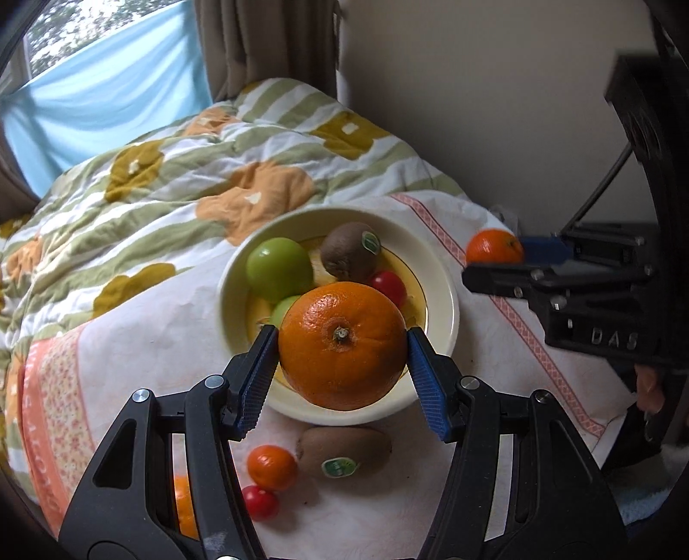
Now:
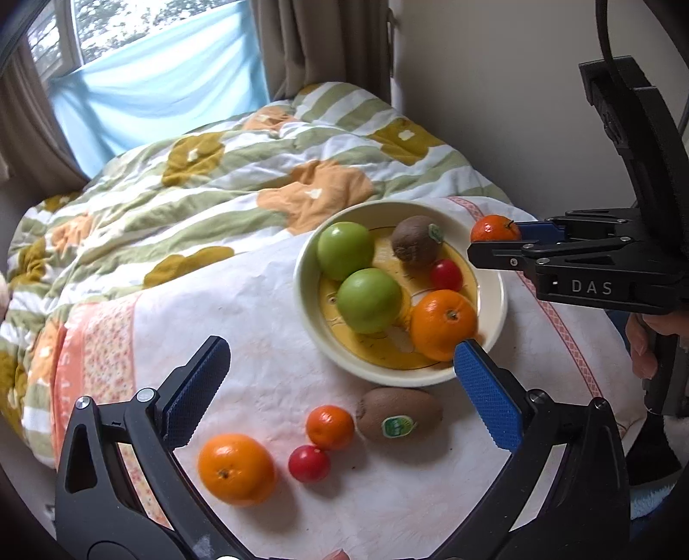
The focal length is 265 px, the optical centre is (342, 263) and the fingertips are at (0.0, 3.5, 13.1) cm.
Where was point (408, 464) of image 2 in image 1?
[362, 496]
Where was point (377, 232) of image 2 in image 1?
[311, 243]
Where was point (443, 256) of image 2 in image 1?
[382, 268]
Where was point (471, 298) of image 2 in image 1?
[416, 312]
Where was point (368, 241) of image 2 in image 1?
[300, 257]
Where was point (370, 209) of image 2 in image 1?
[304, 217]
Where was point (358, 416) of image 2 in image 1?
[298, 456]
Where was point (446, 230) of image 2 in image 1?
[385, 237]
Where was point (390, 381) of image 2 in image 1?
[325, 420]
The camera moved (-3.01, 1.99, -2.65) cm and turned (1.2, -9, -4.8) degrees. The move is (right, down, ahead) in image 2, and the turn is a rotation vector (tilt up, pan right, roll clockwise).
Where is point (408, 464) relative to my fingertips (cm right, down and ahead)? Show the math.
Same point in image 1: (362, 496)
Lens distortion: too large to triangulate
Depth ≈ 16.2 cm
Right of the camera ≈ 5.3 cm
Down from the camera ≈ 16.1 cm
From the fingertips = (right, down, depth) - fingertips = (5.3, 16.1, 16.2) - (0.0, 3.5, 13.1) = (5.3, 12.6, 3.1) cm
Is that point where the fingertips would close? no
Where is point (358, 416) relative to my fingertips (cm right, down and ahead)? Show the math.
Same point in image 1: (298, 456)
Lens distortion: too large to triangulate
Depth ≈ 16.8 cm
Right of the camera ≈ 1.2 cm
Down from the camera ≈ 11.1 cm
From the fingertips = (right, down, depth) - fingertips = (1.2, 11.1, 16.8) - (0.0, 3.5, 13.1) = (1.2, 7.6, 3.7) cm
Is that point where the fingertips would close? no
